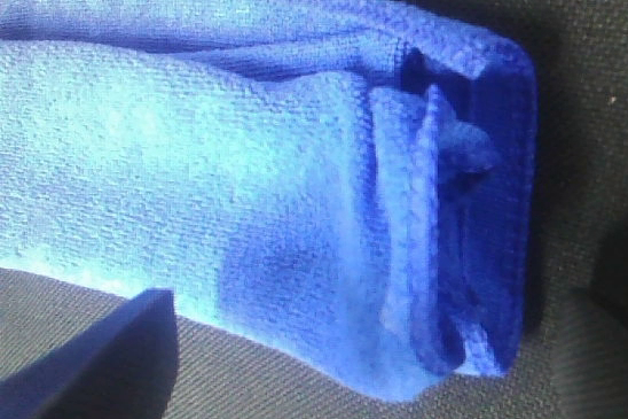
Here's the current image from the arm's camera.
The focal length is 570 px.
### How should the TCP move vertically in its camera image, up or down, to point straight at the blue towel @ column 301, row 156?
up

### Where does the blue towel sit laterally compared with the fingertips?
left by 14 mm

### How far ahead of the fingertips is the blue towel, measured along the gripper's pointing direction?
21 mm

